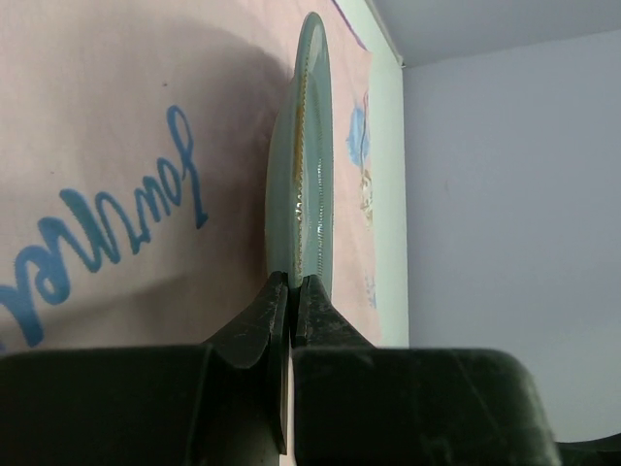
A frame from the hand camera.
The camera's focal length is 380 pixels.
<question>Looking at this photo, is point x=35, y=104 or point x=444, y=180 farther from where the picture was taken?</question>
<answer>point x=444, y=180</answer>
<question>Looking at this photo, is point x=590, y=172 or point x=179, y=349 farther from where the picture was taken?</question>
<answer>point x=590, y=172</answer>
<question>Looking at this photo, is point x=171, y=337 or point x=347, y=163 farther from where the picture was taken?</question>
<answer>point x=347, y=163</answer>
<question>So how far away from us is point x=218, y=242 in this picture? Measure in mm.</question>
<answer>approximately 199 mm</answer>
